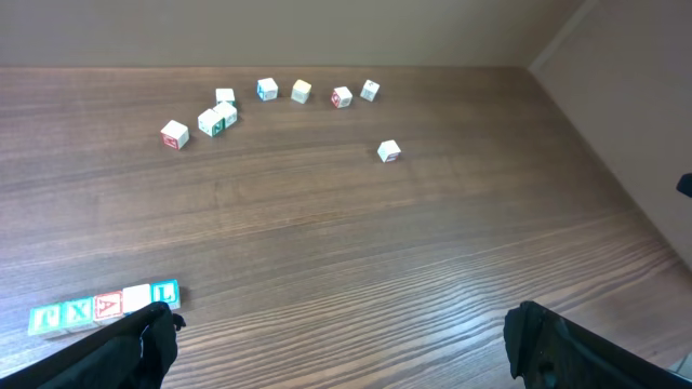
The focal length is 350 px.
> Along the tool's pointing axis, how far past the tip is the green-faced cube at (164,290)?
27.2 centimetres
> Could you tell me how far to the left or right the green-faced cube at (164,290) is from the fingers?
Left by 23.0 centimetres
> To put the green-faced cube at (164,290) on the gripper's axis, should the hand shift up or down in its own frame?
Down
